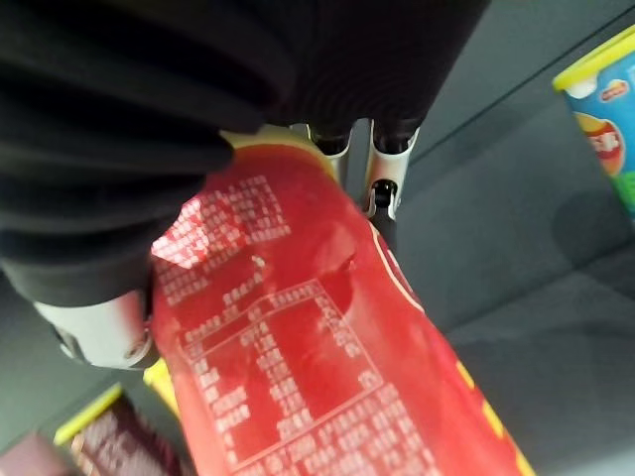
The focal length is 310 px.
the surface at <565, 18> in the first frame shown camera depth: 33 cm.
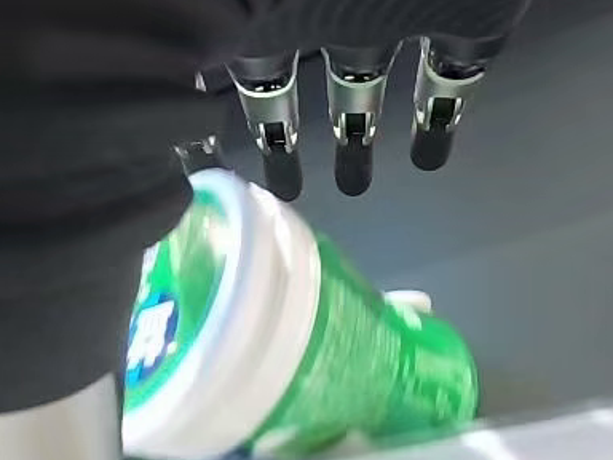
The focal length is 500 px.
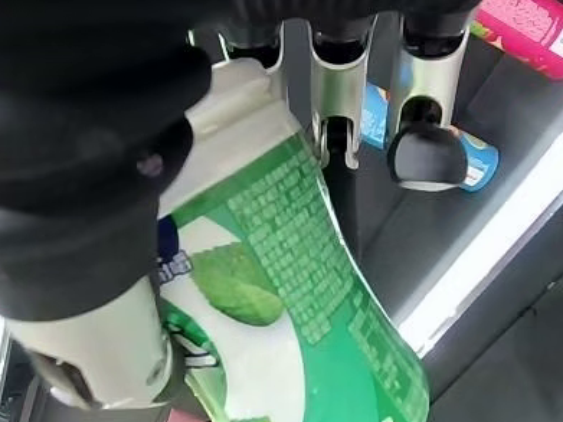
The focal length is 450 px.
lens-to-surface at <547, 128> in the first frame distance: 36 cm.
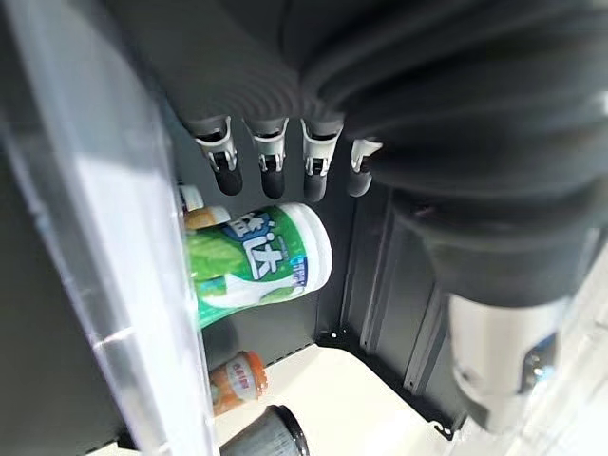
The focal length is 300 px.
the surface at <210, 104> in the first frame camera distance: 5 cm.
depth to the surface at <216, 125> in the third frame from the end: 7 cm.
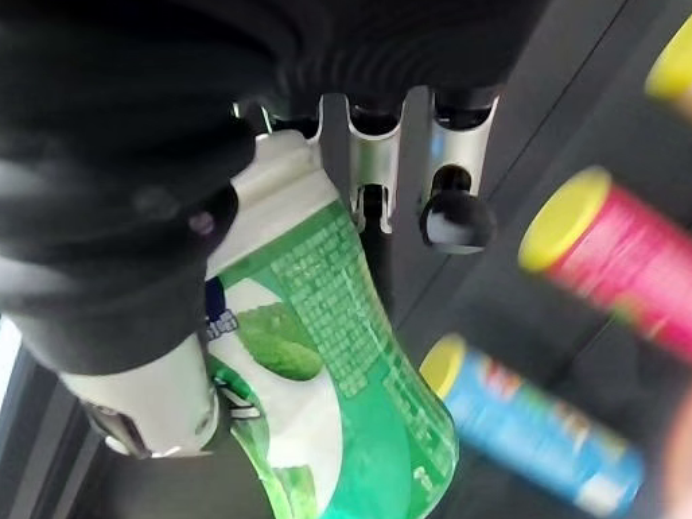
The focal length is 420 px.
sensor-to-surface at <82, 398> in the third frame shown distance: 9 cm.
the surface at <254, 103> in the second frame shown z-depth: 14 cm.
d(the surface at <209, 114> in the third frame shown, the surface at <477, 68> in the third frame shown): 63 cm.
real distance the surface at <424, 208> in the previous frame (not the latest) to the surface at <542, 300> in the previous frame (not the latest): 3 cm.
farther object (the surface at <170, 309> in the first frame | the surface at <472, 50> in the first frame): The surface at <472, 50> in the first frame.
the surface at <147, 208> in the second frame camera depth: 6 cm.
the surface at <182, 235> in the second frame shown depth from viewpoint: 12 cm.
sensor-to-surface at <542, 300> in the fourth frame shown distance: 6 cm.
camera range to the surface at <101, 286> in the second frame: 6 cm.
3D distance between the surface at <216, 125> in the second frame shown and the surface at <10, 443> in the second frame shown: 5 cm.
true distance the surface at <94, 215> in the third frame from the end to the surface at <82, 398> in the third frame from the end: 5 cm.
